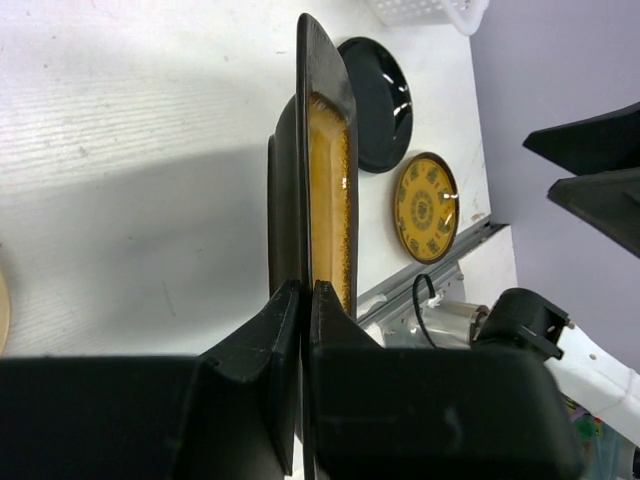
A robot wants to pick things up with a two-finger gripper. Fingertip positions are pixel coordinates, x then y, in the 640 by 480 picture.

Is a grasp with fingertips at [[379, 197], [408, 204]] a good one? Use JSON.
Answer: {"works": true}

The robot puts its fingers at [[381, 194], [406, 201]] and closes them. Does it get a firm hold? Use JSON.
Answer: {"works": true}

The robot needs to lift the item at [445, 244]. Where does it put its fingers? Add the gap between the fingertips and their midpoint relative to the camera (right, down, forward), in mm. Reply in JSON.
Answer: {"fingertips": [[380, 208], [407, 205]], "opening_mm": 56, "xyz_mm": [90, -48, 490]}

